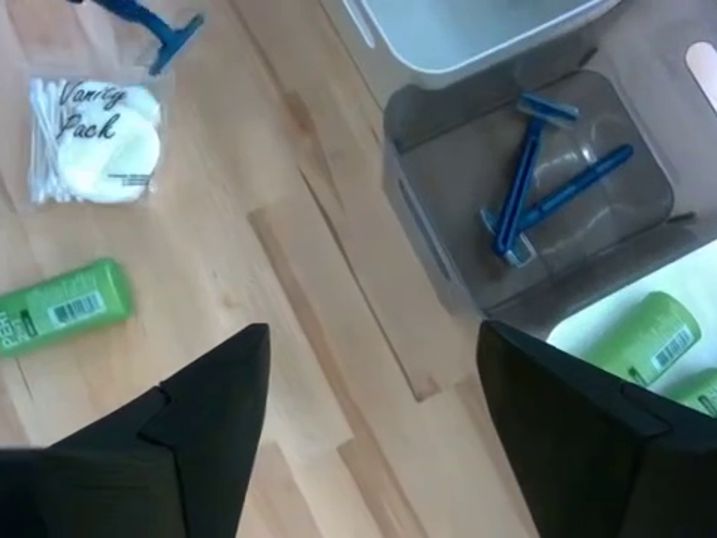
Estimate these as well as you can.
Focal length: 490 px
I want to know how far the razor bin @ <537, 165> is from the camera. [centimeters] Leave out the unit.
33
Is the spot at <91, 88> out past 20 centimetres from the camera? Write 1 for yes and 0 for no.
1
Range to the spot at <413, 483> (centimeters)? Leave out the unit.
30
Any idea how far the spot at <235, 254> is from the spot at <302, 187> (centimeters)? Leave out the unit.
6
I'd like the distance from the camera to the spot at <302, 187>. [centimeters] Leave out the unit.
32
